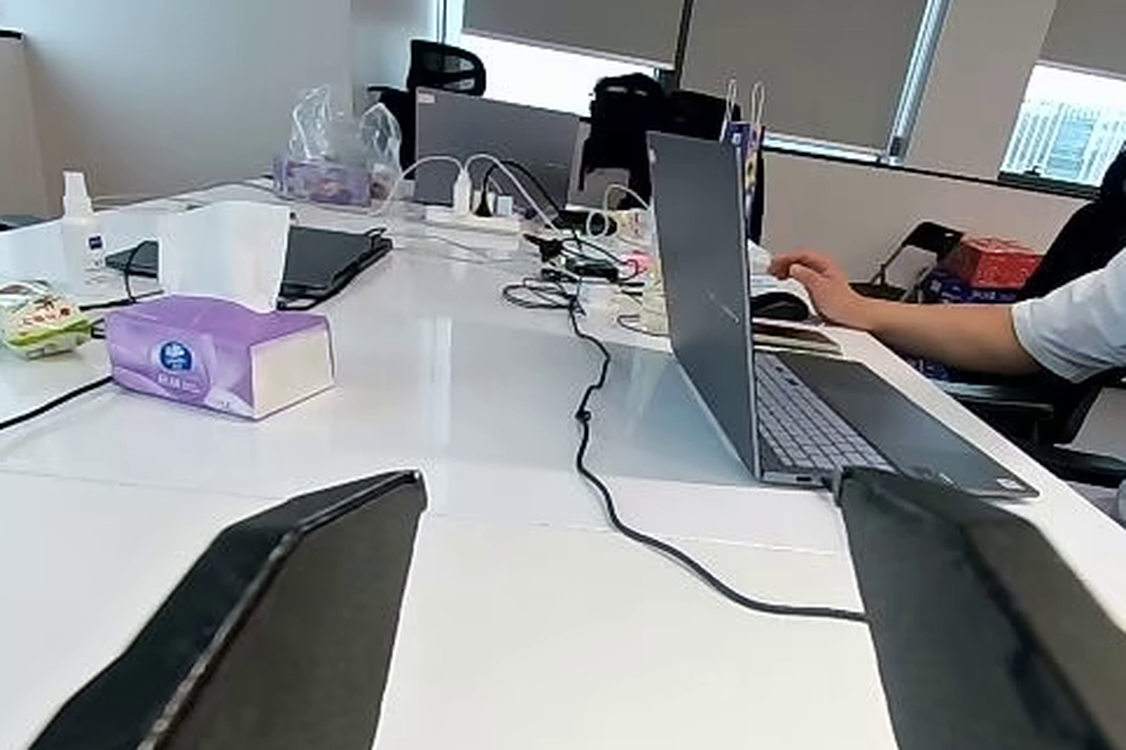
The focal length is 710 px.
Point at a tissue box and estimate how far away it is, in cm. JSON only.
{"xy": [209, 353], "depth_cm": 50.9}
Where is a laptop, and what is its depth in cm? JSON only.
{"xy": [800, 419], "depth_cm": 68.4}
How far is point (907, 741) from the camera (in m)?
0.082
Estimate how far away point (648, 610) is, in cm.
37.7
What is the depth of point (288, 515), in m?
0.075
